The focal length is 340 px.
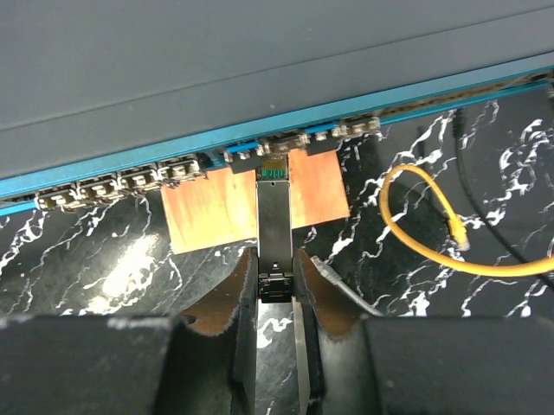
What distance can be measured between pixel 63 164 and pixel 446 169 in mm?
423

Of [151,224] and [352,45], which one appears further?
[151,224]

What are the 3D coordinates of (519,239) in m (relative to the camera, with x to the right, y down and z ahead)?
(0.300, 0.035, 0.420)

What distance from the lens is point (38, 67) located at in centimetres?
10.9

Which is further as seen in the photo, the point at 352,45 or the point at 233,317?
the point at 352,45

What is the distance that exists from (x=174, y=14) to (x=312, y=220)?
322mm

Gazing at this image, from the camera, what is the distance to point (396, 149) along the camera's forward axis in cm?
42.7

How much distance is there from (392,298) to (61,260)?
0.427 meters

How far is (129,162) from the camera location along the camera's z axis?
109 millimetres

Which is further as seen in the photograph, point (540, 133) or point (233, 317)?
point (540, 133)

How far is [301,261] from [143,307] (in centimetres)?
37.5

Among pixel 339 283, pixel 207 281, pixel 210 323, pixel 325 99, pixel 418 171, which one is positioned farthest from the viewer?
pixel 207 281

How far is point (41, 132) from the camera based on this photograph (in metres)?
0.108

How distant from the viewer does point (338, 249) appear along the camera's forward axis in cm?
42.6

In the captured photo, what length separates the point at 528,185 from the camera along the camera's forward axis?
421mm

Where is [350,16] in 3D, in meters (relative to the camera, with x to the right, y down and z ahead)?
(0.024, -0.067, 0.116)

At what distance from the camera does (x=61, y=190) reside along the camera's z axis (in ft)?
0.377

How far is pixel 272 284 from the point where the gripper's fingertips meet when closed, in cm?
1.8

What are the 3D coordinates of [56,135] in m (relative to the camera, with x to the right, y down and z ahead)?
(-0.072, -0.025, 0.108)

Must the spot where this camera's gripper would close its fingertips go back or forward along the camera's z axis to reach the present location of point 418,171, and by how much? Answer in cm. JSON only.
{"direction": "forward", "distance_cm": 21.6}

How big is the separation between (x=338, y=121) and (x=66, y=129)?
0.300 feet

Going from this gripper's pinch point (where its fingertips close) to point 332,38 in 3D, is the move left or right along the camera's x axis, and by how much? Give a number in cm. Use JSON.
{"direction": "right", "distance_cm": 2.0}

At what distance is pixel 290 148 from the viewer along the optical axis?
0.411ft

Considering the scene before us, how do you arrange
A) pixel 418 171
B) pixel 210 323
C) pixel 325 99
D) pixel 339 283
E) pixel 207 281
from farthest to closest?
pixel 207 281
pixel 339 283
pixel 418 171
pixel 325 99
pixel 210 323

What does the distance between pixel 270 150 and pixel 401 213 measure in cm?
34.1

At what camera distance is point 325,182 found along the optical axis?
416 mm

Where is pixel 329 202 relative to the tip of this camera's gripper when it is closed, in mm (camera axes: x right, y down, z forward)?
(62, -30, 267)
